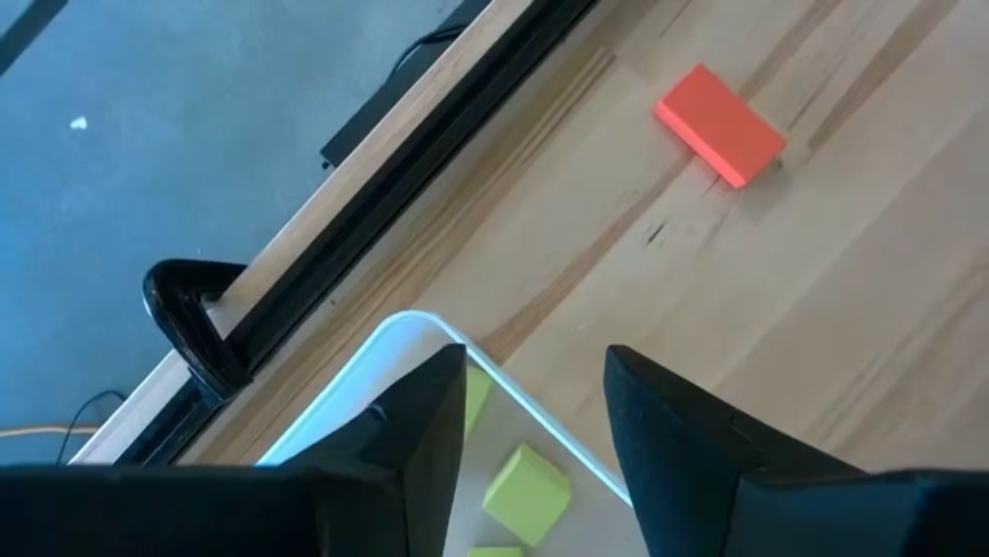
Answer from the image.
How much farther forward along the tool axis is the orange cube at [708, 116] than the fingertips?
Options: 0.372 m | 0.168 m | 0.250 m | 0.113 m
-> 0.168 m
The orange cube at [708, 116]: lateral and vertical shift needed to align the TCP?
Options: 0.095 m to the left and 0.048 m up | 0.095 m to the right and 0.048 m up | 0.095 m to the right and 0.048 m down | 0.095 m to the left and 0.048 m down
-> 0.095 m to the right and 0.048 m up
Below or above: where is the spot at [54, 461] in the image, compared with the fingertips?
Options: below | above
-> below
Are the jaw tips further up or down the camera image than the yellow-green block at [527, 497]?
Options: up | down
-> up
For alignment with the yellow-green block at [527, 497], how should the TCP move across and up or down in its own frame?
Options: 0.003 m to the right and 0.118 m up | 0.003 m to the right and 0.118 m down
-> 0.003 m to the right and 0.118 m down
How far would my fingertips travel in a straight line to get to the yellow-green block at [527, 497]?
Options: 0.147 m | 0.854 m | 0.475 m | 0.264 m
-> 0.147 m
